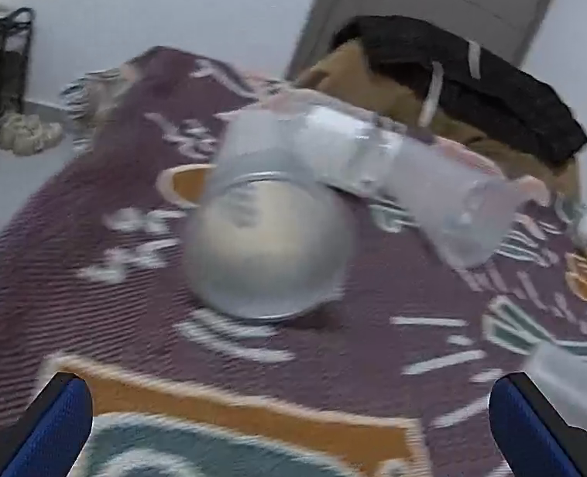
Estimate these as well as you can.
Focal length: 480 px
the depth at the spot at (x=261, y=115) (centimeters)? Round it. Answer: 37
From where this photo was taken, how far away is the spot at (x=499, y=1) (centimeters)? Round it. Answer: 159
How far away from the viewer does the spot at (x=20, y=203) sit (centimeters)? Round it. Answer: 136
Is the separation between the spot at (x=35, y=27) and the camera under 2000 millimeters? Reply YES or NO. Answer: YES.
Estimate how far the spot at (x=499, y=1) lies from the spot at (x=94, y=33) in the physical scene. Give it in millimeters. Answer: 1570
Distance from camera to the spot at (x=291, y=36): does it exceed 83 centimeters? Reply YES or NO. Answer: YES.
